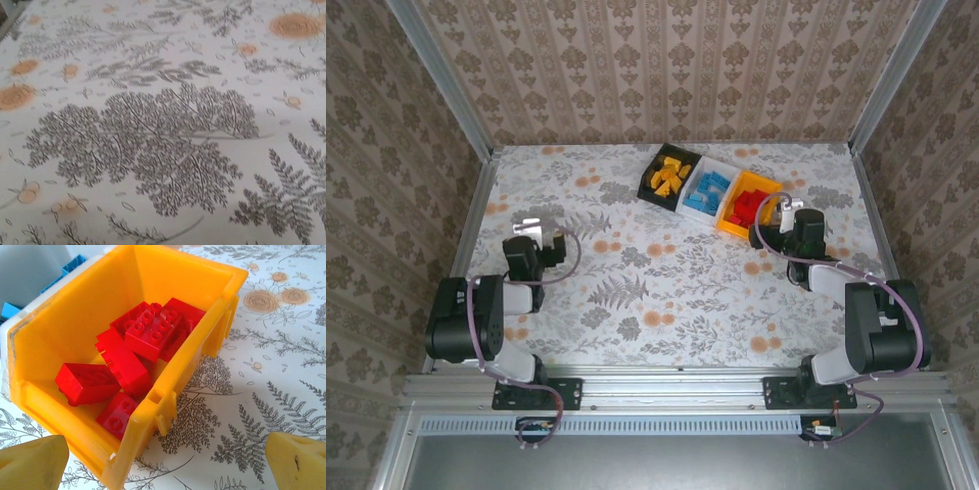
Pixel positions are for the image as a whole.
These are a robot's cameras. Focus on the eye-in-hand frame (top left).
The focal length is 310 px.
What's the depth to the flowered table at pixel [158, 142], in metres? Roughly 0.202 metres.
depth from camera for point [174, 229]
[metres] That's 0.160 metres.
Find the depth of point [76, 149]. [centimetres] 20.5 centimetres from the camera.
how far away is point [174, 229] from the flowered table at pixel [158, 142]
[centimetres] About 6.1 centimetres.
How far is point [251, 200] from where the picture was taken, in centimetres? Approximately 16.7 centimetres.
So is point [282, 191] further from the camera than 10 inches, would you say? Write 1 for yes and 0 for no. 0
